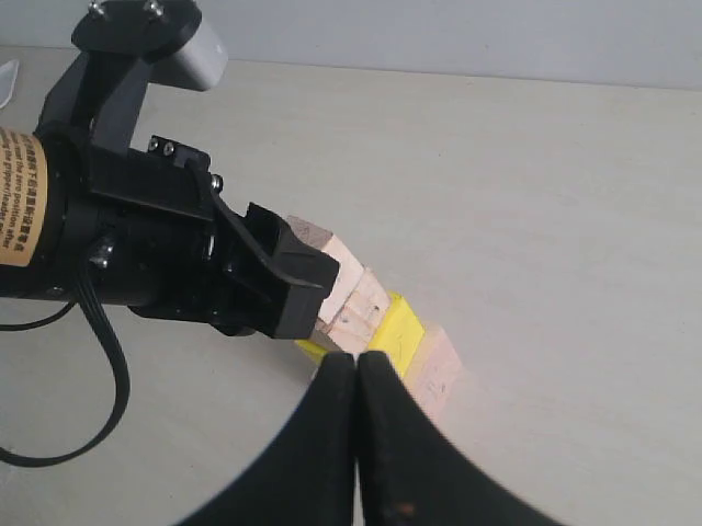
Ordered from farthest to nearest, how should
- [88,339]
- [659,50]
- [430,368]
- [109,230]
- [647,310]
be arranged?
1. [88,339]
2. [659,50]
3. [647,310]
4. [430,368]
5. [109,230]

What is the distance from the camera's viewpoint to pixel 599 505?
380 millimetres

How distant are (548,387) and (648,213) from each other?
186 mm

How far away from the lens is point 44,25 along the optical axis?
115.0 centimetres

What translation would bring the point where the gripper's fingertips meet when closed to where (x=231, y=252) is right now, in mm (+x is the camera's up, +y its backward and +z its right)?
(29, -116, -53)

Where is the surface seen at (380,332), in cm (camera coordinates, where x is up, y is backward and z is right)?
(-6.0, -36.0, 2.1)

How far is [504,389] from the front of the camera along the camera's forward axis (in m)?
0.448

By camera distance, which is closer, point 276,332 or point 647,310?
point 276,332

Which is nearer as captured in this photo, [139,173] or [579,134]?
[139,173]

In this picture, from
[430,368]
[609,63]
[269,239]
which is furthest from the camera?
[609,63]

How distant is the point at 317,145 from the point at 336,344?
429mm

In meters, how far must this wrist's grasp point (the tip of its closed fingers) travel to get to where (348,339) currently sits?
0.216

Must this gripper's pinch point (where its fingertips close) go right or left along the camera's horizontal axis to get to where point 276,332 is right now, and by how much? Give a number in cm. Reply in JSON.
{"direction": "left", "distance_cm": 3.1}

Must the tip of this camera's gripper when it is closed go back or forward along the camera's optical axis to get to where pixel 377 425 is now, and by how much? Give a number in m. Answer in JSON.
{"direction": "back", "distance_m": 0.036}

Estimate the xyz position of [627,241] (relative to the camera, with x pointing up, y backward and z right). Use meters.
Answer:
(0.001, -0.480, 0.246)

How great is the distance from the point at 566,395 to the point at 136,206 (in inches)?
14.09

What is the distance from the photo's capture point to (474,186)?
1.892 ft

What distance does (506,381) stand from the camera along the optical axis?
45.1cm

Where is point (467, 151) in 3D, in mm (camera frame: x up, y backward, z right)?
(102, -608, 134)

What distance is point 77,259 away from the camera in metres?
0.208

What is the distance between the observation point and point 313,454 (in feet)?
0.251

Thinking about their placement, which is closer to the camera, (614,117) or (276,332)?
(276,332)

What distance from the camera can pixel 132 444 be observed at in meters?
0.557

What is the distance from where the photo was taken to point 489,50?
631mm

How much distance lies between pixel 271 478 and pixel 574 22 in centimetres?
58.8

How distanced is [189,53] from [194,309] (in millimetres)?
115

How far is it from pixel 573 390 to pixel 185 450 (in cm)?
36.0
